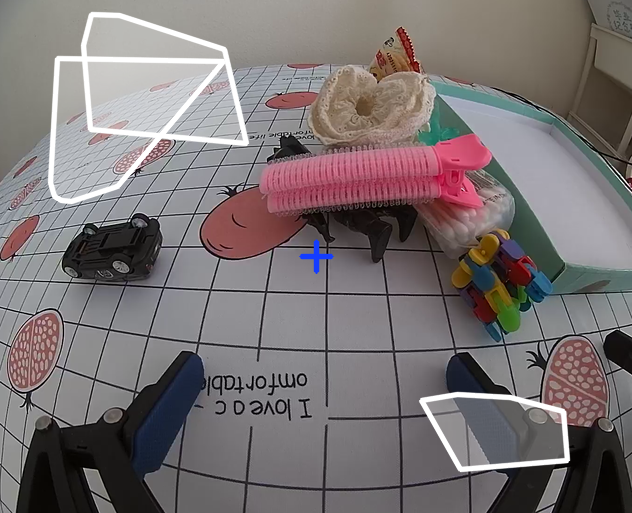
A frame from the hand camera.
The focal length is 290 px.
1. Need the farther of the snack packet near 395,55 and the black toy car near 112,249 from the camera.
the snack packet
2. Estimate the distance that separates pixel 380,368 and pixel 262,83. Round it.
15 inches
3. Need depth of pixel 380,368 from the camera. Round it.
4 inches
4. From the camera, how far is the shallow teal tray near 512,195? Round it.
5 inches
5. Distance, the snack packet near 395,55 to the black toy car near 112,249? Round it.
9 inches
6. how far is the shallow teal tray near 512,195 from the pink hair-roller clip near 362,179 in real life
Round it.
4 inches
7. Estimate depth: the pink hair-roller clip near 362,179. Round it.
5 inches
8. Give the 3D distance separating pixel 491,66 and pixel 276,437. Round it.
33 inches
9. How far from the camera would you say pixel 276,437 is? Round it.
3 inches
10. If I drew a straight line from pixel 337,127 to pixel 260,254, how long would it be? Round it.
4 inches
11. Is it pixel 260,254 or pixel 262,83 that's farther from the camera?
pixel 262,83
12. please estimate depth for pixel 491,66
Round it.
21 inches
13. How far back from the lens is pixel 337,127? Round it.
6 inches
